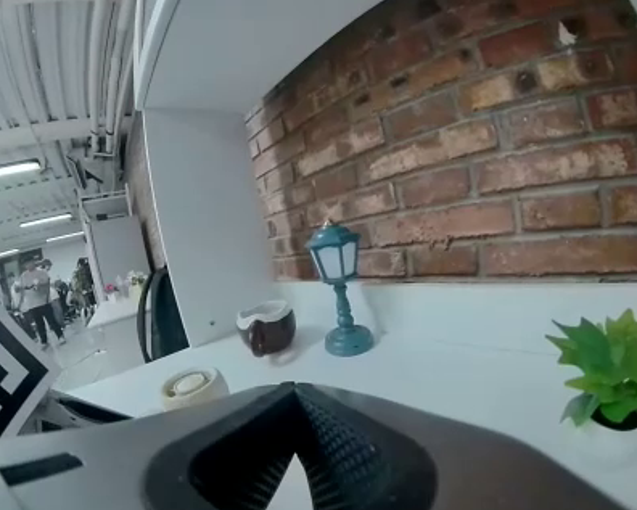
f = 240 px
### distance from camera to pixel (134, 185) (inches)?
93.9 inches

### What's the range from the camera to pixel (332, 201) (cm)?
51.9 centimetres

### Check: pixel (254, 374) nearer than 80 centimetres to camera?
yes

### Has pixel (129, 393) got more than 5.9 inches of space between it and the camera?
yes

